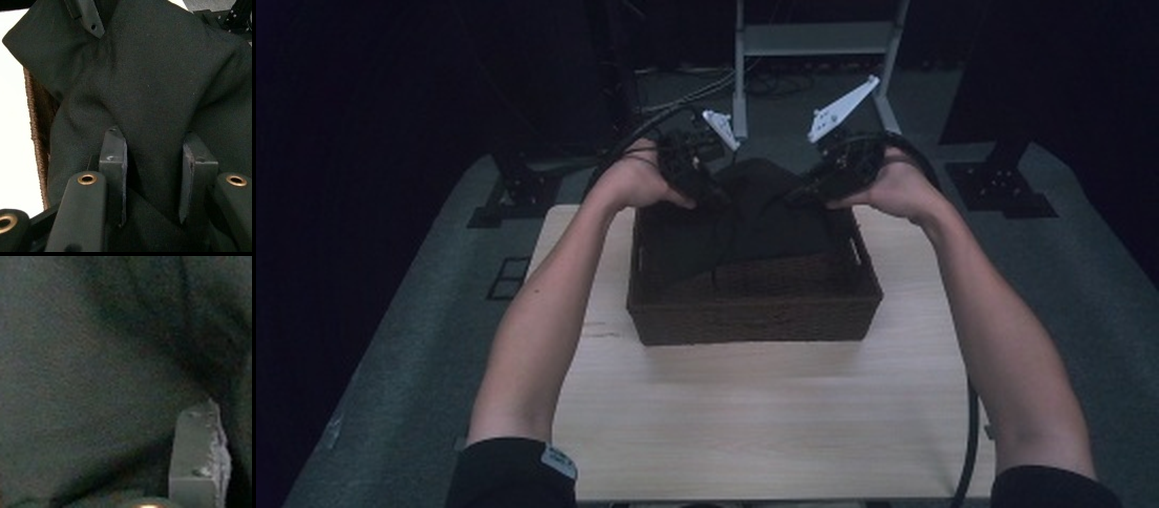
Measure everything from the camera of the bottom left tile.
[INFO] depth reading for the point at x=120, y=434: 10.7 cm.
[INFO] lens-to-black cloth located at x=246, y=282 distance: 7.8 cm.
[INFO] the point at x=67, y=359 observed depth: 10.3 cm.
[INFO] camera-to-point at x=227, y=327 distance: 8.6 cm.
